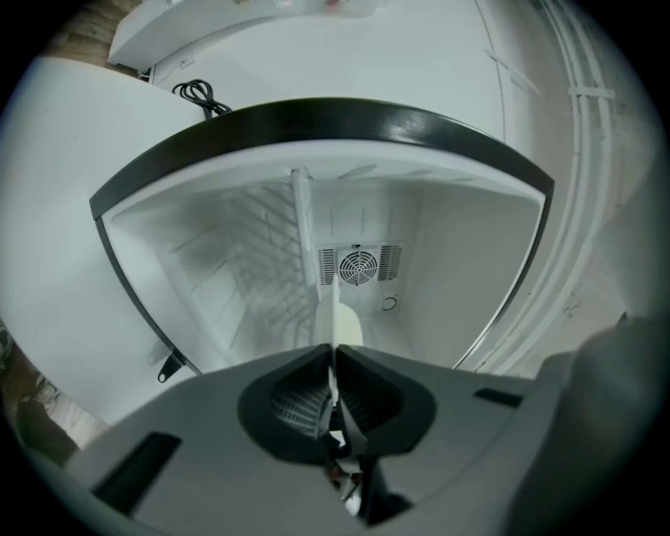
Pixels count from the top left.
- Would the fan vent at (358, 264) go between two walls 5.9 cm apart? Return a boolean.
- False
